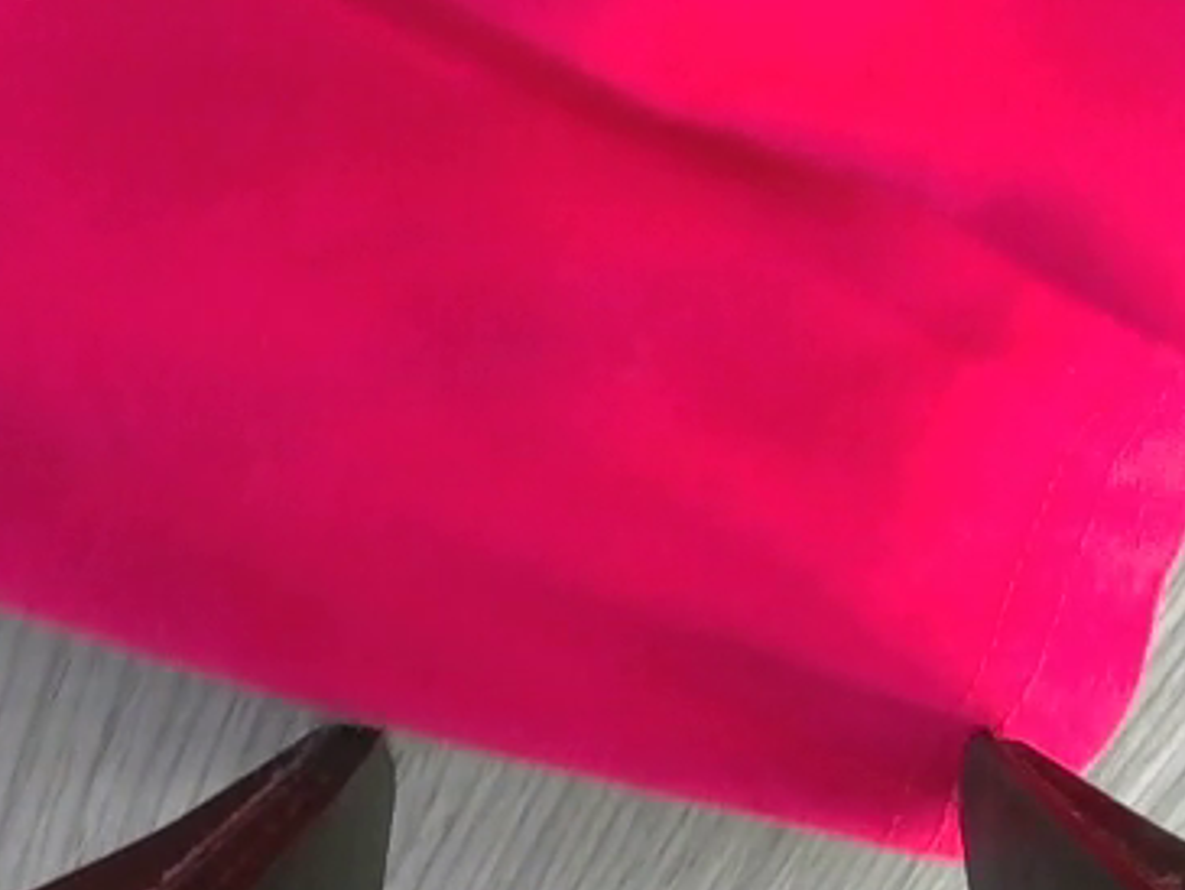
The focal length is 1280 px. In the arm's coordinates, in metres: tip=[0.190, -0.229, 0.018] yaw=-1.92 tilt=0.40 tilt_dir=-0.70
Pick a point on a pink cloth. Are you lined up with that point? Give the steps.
Pink cloth: pixel (650, 300)
Spot straight below the gripper: (672, 757)
Offset right in the picture ≈ -0.001 m
Offset up in the picture ≈ 0.054 m
Picture right, in the arm's axes = (cos(yaw), sin(yaw)) = (cos(-1.92), sin(-1.92)) = (-0.342, -0.940)
Picture up, in the arm's axes = (-sin(yaw), cos(yaw)) = (0.940, -0.342)
Move = offset right × picture right + offset up × picture up = -0.001 × (-0.342, -0.940) + 0.054 × (0.940, -0.342) = (0.051, -0.018) m
New position = tip + move = (0.190, -0.229) + (0.051, -0.018) = (0.241, -0.247) m
Distance to move = √(0.051² + (-0.018)²) = 0.054 m
Lined up (within 0.02 m)? 0.054 ≥ 0.02, so no
